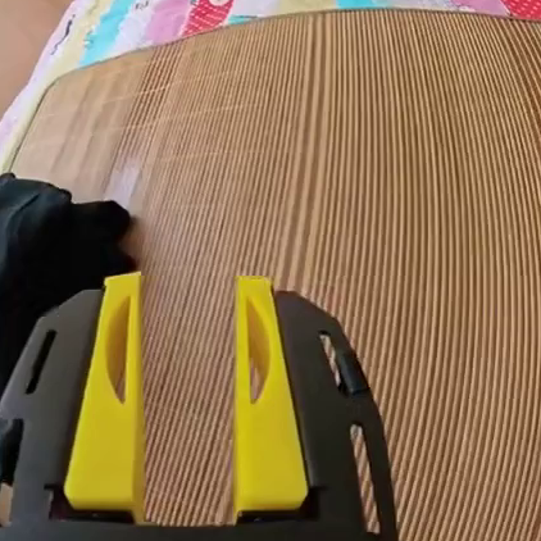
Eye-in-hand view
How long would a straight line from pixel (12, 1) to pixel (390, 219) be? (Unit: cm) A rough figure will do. 163 centimetres
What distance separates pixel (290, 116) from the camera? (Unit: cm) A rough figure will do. 47 centimetres
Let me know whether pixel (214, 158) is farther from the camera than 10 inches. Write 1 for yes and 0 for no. 1
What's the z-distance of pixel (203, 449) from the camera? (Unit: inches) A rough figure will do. 14 inches
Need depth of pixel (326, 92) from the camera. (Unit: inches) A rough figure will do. 18 inches
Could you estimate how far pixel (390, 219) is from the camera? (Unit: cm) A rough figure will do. 39 centimetres
